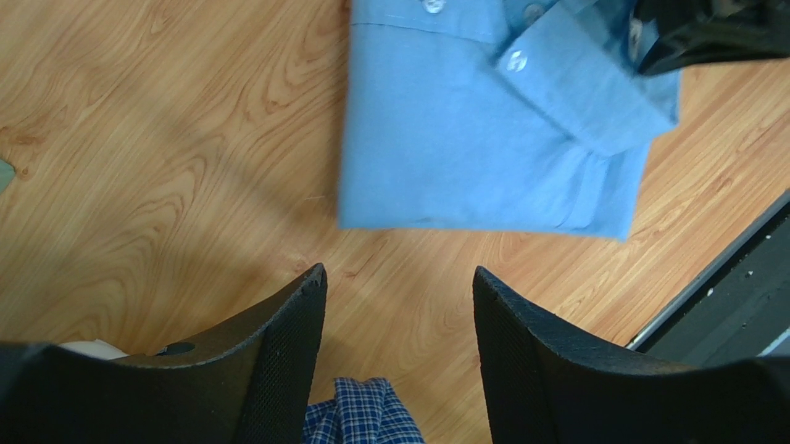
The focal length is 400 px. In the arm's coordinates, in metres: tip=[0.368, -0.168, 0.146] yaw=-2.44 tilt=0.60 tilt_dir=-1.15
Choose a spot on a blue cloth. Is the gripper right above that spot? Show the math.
Blue cloth: pixel (497, 143)
Where the gripper would land: (366, 204)
Error right in the image ≈ 0.084 m
Error up in the image ≈ 0.038 m
Image right, in the arm's axes = (cos(yaw), sin(yaw)) = (cos(-2.44), sin(-2.44)) = (-0.764, -0.645)
Image up, in the arm's axes = (-sin(yaw), cos(yaw)) = (0.645, -0.764)
Move = error right × image right + error up × image up = 0.084 × (-0.764, -0.645) + 0.038 × (0.645, -0.764) = (-0.040, -0.083) m
New position = tip + move = (0.368, -0.168) + (-0.040, -0.083) = (0.328, -0.251) m
Distance to move = √((-0.040)² + (-0.083)²) = 0.092 m
Lined up (within 0.02 m)? 0.092 ≥ 0.02, so no
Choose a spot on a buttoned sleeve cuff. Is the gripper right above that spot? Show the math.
Buttoned sleeve cuff: pixel (555, 65)
Where the gripper would land: (366, 204)
Error right in the image ≈ 0.109 m
Error up in the image ≈ 0.084 m
Image right, in the arm's axes = (cos(yaw), sin(yaw)) = (cos(-2.44), sin(-2.44)) = (-0.764, -0.645)
Image up, in the arm's axes = (-sin(yaw), cos(yaw)) = (0.645, -0.764)
Move = error right × image right + error up × image up = 0.109 × (-0.764, -0.645) + 0.084 × (0.645, -0.764) = (-0.029, -0.134) m
New position = tip + move = (0.368, -0.168) + (-0.029, -0.134) = (0.339, -0.302) m
Distance to move = √((-0.029)² + (-0.134)²) = 0.137 m
Lined up (within 0.02 m)? 0.137 ≥ 0.02, so no
